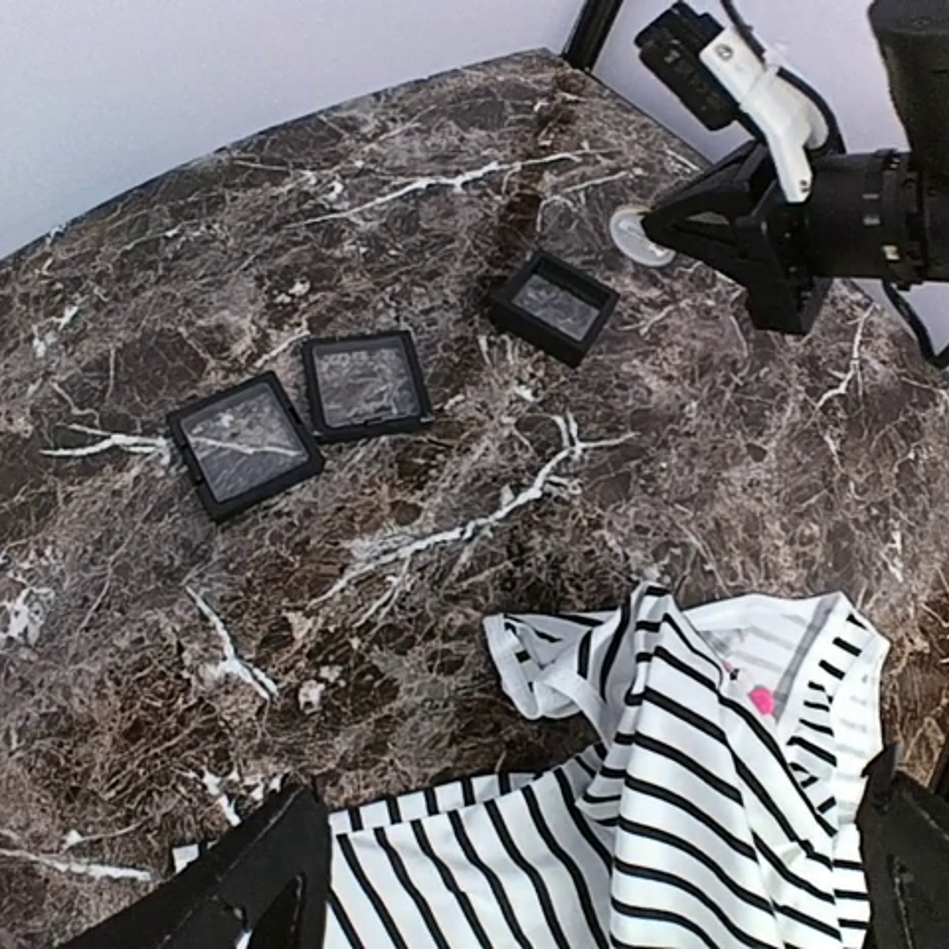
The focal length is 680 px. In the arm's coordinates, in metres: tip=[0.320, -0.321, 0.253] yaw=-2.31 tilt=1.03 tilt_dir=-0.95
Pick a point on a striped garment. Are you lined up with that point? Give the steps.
Striped garment: pixel (702, 829)
Where the gripper would land if lowered straight down: (423, 846)
Offset right in the picture: about 0.111 m
Offset up in the picture: about 0.008 m
Picture right, in the arm's axes = (cos(yaw), sin(yaw)) = (cos(-2.31), sin(-2.31)) = (-0.674, -0.739)
Picture up, in the arm's axes = (-sin(yaw), cos(yaw)) = (0.739, -0.674)
Move = offset right * picture right + offset up * picture up = 0.111 * (-0.674, -0.739) + 0.008 * (0.739, -0.674) = (-0.069, -0.087) m
Target = tip + move = (0.320, -0.321) + (-0.069, -0.087) = (0.251, -0.408) m
Length of the move = sqrt((-0.069)^2 + (-0.087)^2) = 0.111 m
Lined up (within 0.02 m)? 0.111 >= 0.02, so no
